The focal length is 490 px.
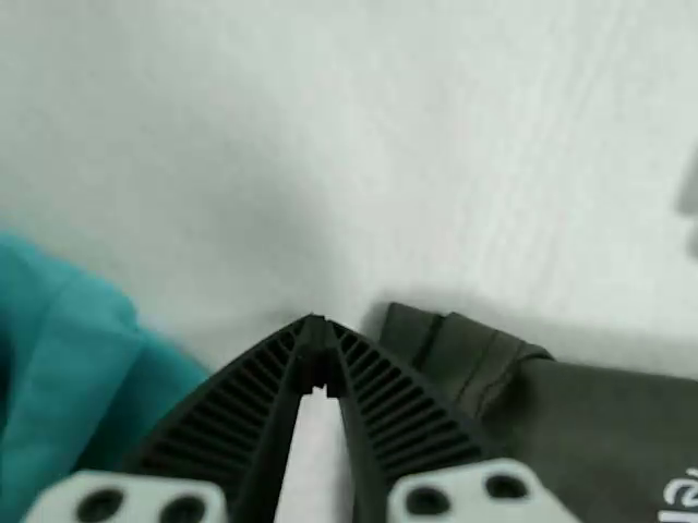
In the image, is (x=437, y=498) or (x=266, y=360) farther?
(x=266, y=360)

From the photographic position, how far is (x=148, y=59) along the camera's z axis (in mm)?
116

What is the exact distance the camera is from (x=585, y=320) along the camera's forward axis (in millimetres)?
128

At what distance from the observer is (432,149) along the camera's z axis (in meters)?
0.120

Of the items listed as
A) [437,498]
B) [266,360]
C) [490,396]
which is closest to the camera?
[437,498]

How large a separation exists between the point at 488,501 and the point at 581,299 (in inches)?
2.85

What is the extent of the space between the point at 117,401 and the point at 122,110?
0.243ft

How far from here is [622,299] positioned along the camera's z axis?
0.415 ft

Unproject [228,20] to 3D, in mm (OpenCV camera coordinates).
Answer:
(-28, -56, 114)

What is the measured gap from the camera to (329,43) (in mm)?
115

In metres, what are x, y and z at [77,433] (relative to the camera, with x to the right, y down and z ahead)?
(-0.063, 0.040, 0.115)

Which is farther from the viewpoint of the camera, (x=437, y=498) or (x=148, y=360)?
(x=148, y=360)

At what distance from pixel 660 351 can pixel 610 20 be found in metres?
0.083

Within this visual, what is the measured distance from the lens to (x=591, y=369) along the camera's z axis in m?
0.130

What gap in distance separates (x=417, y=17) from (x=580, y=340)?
9.0 centimetres

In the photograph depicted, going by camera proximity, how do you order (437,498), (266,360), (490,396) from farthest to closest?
(490,396) → (266,360) → (437,498)

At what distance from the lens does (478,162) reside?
120 mm

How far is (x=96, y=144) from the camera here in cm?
12.0

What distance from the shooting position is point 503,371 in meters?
0.128

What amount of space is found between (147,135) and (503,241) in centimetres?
9.1

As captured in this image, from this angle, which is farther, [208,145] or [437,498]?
[208,145]

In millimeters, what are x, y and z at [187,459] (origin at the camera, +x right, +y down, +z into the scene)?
(-27, 33, 84)
